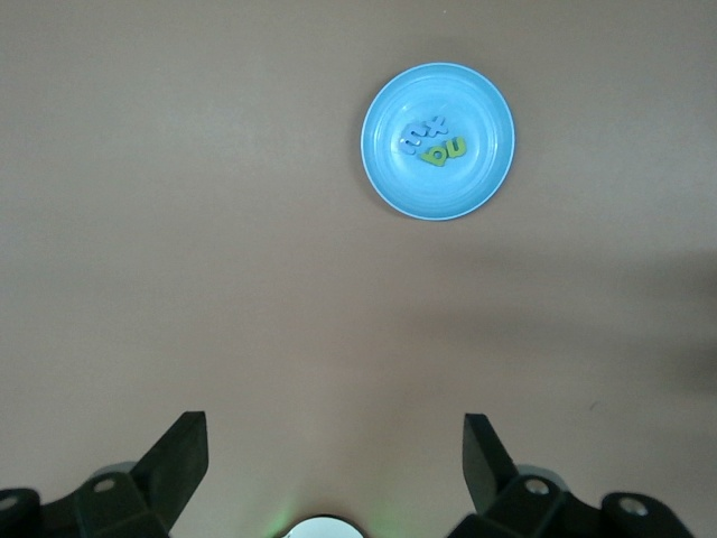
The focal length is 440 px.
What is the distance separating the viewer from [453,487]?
0.691 metres

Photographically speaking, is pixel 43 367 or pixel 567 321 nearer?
pixel 567 321

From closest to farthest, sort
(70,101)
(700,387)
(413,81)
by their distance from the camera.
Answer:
(413,81) < (70,101) < (700,387)

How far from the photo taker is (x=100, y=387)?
2.239ft

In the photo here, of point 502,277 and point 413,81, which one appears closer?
point 413,81

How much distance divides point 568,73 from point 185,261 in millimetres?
592

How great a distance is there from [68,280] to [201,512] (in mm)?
432

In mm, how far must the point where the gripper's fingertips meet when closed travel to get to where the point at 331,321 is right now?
484

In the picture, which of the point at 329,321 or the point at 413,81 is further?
the point at 329,321

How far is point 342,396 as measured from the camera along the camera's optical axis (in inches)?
26.36

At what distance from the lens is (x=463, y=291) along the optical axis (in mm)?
631

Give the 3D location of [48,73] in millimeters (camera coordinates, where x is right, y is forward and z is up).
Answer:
(-433, 595, 277)

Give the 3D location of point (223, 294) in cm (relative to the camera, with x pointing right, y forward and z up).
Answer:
(-20.6, 64.6, -3.0)

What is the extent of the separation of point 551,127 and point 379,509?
63.7cm

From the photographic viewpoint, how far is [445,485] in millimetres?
691

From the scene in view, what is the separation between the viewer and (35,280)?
0.654 meters

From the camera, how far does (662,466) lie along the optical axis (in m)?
0.670

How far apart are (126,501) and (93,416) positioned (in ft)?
2.384

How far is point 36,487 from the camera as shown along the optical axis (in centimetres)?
72.1

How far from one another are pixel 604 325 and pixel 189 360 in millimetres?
625

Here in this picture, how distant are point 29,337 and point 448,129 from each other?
2.314 feet

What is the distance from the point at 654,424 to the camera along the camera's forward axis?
2.158ft

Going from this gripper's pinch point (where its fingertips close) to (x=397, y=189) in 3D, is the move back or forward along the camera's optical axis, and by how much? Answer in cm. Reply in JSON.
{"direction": "forward", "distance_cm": 42.8}

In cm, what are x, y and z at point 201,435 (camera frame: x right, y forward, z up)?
(-5.4, 14.6, -5.5)

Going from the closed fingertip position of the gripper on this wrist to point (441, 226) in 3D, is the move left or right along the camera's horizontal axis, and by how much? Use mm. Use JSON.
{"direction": "right", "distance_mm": 123}

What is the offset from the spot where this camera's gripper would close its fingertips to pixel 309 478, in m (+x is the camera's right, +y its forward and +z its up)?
(-0.074, 0.535, -0.268)

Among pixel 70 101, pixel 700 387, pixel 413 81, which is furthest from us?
pixel 700 387
